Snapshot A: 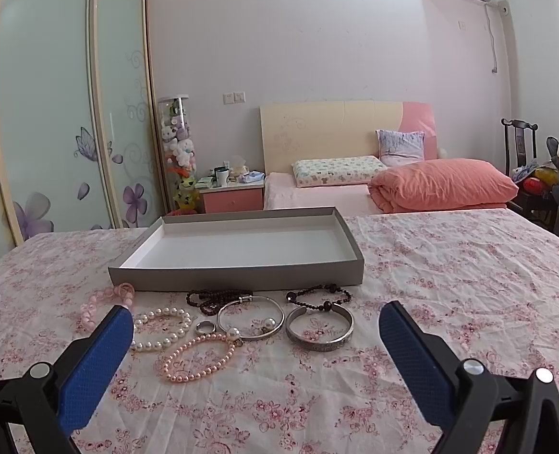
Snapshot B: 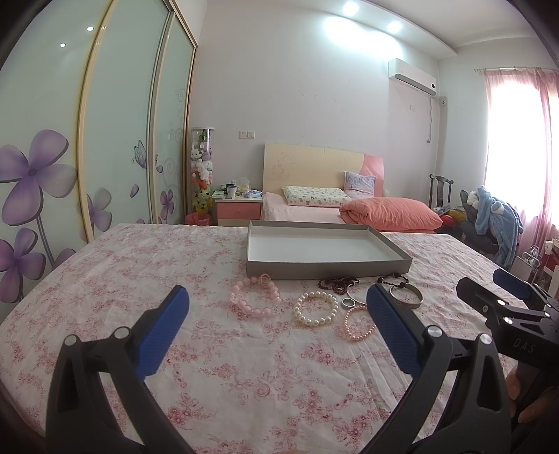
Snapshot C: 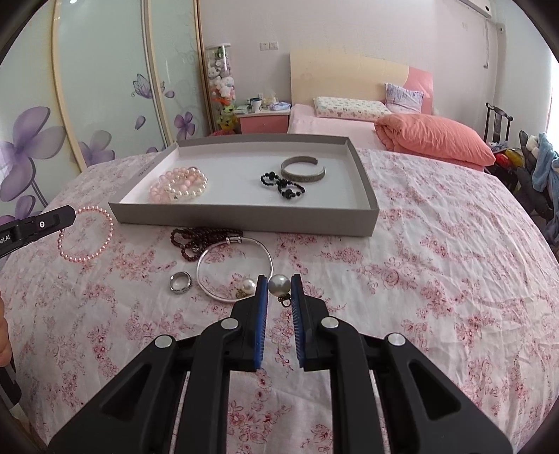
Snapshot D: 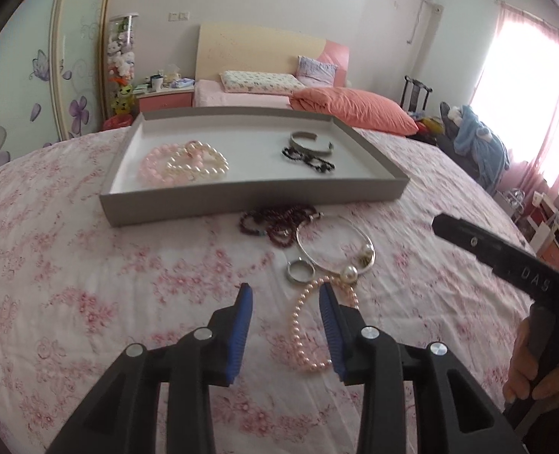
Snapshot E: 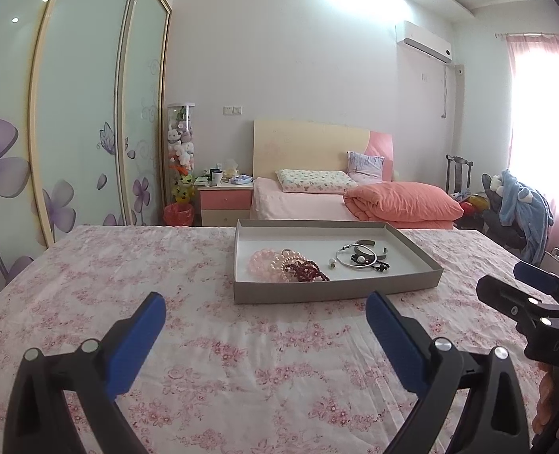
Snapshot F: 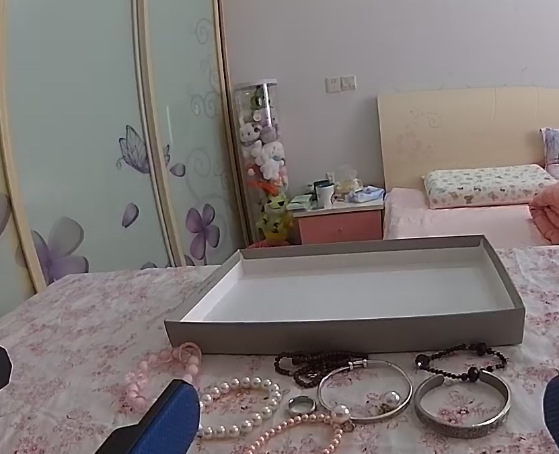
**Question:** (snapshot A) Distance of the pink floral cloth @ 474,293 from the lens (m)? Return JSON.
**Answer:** {"result_m": 0.30}

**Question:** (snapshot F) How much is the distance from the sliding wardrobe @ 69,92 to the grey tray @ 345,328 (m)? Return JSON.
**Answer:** {"result_m": 1.33}

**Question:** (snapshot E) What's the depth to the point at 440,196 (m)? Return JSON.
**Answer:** {"result_m": 1.32}

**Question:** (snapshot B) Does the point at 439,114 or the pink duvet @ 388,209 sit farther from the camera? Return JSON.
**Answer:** {"result": "point at 439,114"}

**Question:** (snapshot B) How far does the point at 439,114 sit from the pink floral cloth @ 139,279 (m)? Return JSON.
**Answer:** {"result_m": 3.90}

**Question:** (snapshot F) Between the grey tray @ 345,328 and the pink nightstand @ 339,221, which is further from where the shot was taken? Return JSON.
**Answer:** {"result": "pink nightstand"}

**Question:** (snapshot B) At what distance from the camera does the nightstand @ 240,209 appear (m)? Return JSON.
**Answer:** {"result_m": 2.10}

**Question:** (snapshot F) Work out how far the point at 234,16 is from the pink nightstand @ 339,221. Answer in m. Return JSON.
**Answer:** {"result_m": 1.45}

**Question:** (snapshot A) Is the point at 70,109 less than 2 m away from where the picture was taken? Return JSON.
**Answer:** {"result": true}

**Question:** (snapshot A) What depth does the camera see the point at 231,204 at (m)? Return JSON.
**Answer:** {"result_m": 2.15}

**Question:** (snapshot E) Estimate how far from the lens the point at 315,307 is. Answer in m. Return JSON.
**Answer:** {"result_m": 0.30}

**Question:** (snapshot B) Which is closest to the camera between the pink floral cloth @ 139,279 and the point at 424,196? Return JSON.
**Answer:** {"result": "pink floral cloth @ 139,279"}

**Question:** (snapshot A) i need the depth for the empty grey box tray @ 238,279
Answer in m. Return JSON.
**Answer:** {"result_m": 0.34}

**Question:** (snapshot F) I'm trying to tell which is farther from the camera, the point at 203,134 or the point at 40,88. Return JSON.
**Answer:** {"result": "point at 203,134"}

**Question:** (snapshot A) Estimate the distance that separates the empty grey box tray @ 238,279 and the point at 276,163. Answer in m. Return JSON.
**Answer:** {"result_m": 2.06}

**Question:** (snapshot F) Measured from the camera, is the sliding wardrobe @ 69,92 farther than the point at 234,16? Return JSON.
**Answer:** {"result": false}

